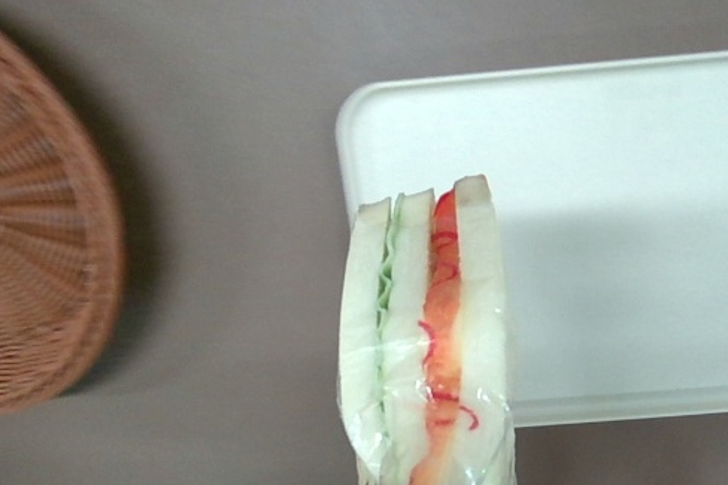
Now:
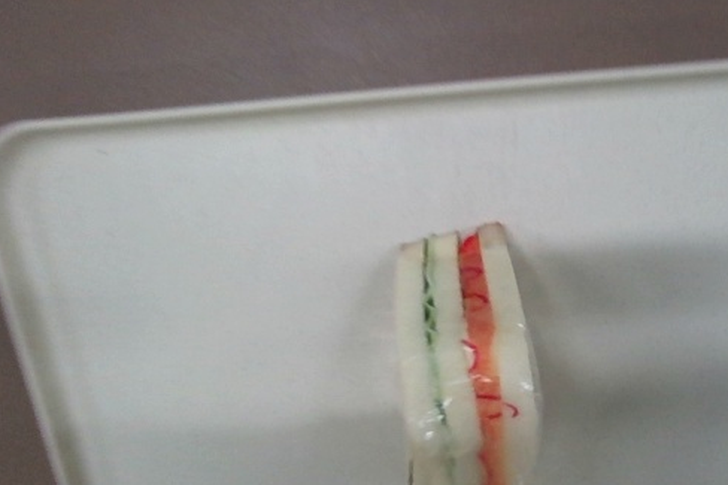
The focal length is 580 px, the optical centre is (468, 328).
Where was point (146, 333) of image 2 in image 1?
hidden
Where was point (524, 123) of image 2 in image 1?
[686, 83]
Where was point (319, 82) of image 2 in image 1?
[560, 57]
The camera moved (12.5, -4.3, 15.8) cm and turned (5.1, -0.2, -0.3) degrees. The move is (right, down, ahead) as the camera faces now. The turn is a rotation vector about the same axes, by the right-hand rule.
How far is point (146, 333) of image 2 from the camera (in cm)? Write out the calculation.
Same point in image 1: hidden, so can't triangulate
Estimated depth: about 26.9 cm
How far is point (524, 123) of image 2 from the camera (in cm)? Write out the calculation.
Same point in image 1: (686, 83)
Lens distortion: small
Without the rotation = (686, 83) rotated by (-5.1, 0.2, 0.3) degrees = (682, 143)
Shift in x = 682 - 524 = 158 px
Pixels from centre = 682 - 468 = 214 px
Depth = (focal length * move right - pixels from centre * move ahead) / shift = (580 * 12.5 - 214 * 15.8) / 158 = (7250 - 3381.2) / 158 = 3868.8 / 158 = 24.5 cm
